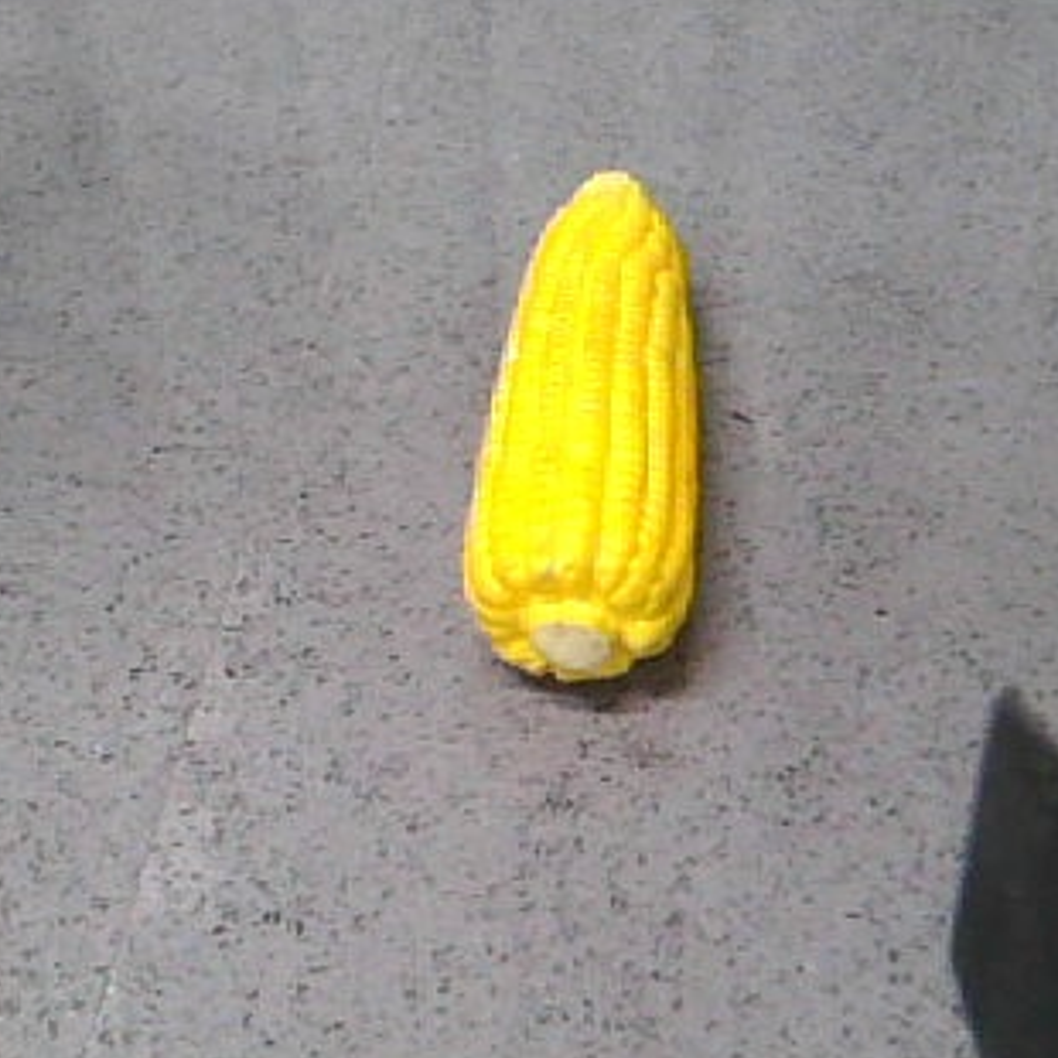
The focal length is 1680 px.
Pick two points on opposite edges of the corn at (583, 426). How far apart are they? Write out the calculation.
Actual size ≈ 4.9 cm
Endpoints: (491, 422), (699, 431)
Apparent size = √((699 − 491)² + (431 − 422)²) = 208 px
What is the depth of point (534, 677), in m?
0.38
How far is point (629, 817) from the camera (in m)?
0.35
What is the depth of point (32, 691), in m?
0.39
